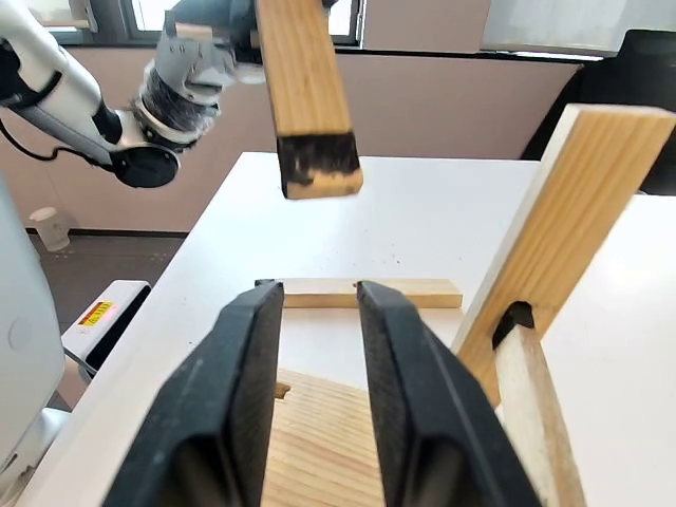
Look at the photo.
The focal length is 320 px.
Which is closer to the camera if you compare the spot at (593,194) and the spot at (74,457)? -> The spot at (593,194)
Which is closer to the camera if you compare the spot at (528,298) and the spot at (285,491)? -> The spot at (528,298)
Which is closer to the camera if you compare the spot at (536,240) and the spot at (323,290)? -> The spot at (536,240)
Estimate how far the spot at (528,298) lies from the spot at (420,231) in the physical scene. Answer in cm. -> 36.2cm
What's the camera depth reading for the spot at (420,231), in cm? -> 51.4cm
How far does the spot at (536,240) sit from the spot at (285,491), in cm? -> 19.9cm
